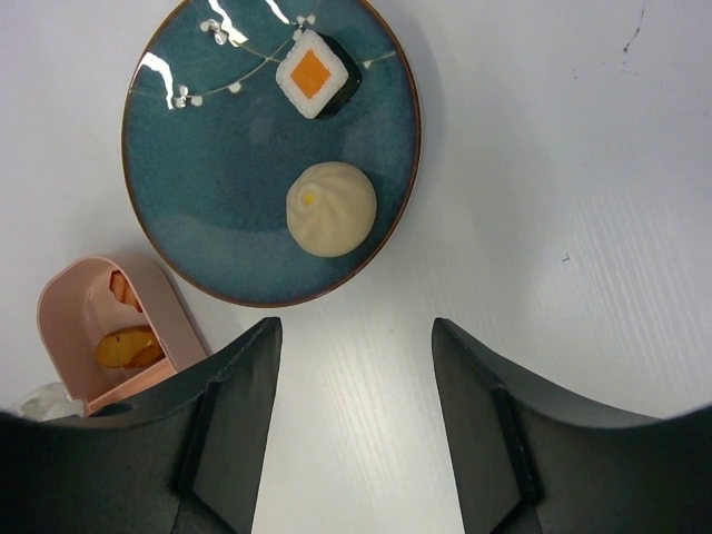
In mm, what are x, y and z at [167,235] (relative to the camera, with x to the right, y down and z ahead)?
(-139, -26, 311)

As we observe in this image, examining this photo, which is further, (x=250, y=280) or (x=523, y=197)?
(x=250, y=280)

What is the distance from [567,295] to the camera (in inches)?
10.38

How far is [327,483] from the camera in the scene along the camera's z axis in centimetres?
32.2

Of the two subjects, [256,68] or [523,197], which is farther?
[256,68]

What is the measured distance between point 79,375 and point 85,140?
0.190m

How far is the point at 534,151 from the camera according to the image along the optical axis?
261mm

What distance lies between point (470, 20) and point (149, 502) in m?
0.292

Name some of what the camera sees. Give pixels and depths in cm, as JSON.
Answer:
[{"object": "bun", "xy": [330, 208], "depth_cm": 24.9}, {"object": "plate", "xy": [200, 223], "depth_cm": 31.5}]

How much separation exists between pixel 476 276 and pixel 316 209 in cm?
11.0

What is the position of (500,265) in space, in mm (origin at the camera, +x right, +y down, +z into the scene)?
(87, -4, 273)

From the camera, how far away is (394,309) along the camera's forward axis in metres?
0.295

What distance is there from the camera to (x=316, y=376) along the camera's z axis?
316 mm

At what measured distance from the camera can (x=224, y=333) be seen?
33.4 cm

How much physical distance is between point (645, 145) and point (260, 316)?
27.0 cm

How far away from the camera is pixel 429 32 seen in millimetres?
271

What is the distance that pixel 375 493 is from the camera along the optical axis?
31.2 centimetres

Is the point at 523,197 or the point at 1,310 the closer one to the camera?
the point at 523,197
